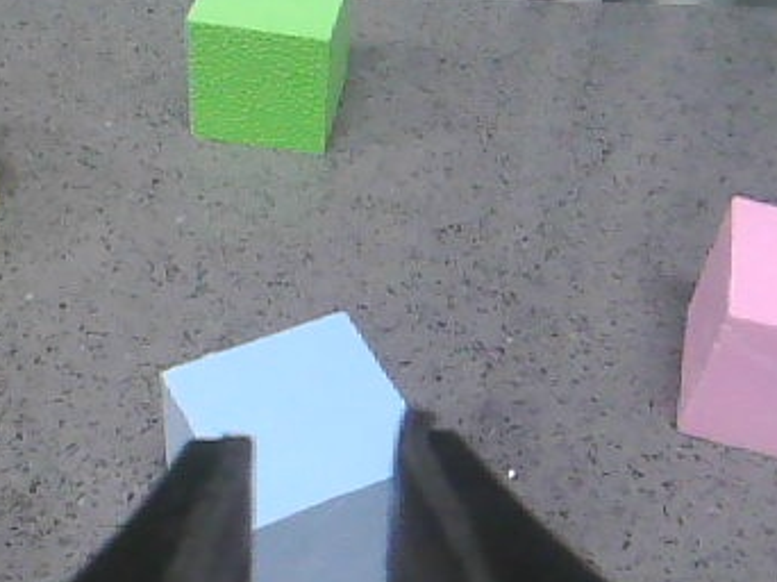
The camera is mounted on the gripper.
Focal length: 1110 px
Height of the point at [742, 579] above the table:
0.0 centimeters.
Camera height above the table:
30.8 centimeters.
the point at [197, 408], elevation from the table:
6.1 centimeters.
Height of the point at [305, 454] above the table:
6.1 centimeters.
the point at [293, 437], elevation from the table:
6.1 centimeters.
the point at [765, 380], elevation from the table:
3.5 centimeters.
